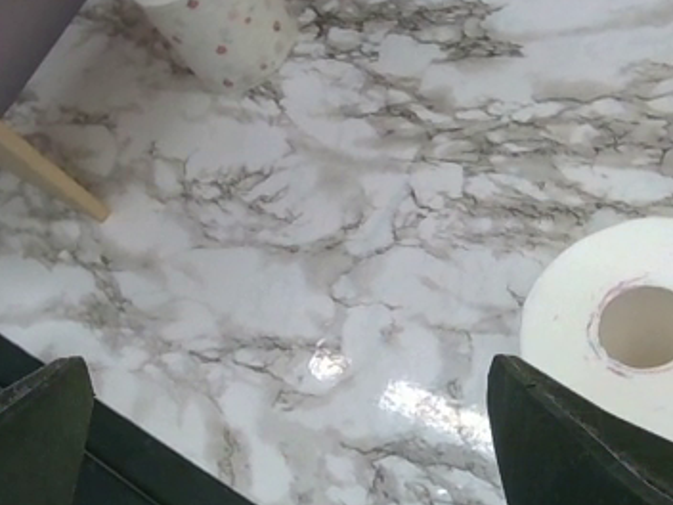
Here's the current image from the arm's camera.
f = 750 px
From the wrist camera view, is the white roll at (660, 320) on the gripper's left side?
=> No.
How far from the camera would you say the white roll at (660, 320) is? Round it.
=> 13 inches.
